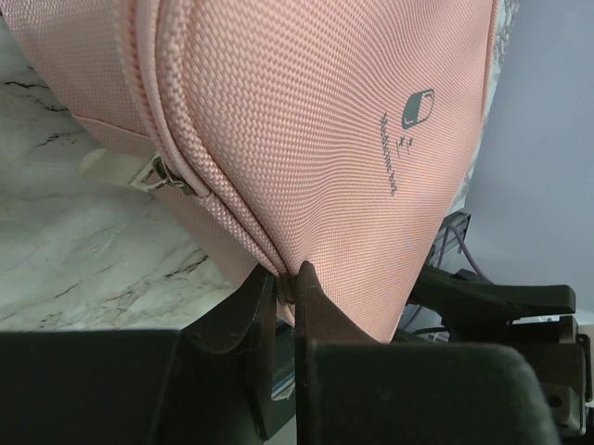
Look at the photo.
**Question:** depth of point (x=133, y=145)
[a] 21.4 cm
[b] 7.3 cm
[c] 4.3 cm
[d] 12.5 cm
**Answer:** d

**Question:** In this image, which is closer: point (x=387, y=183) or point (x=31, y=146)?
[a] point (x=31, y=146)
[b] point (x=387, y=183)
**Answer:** a

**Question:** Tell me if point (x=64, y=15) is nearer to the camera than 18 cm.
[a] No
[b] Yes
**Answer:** b

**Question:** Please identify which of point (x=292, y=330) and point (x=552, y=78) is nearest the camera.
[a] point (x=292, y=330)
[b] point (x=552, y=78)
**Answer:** a

